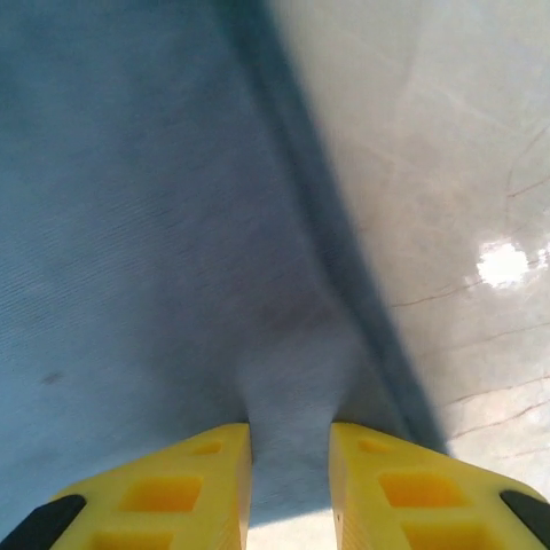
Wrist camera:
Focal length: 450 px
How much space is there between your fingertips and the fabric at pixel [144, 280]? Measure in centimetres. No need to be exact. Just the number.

4

